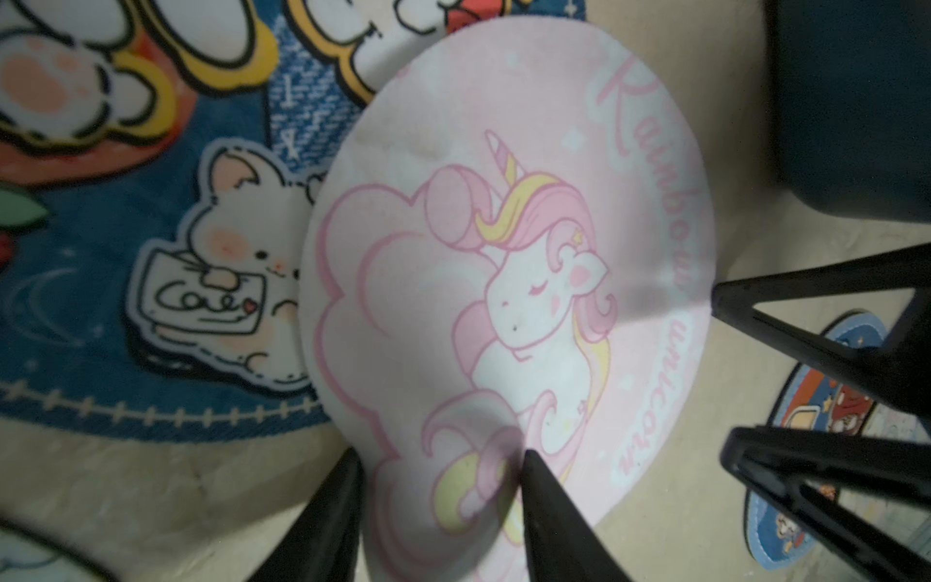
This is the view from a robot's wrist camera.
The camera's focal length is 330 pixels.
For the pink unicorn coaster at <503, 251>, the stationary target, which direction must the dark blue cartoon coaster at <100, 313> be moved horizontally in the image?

right

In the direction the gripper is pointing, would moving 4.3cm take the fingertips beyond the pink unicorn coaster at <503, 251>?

yes

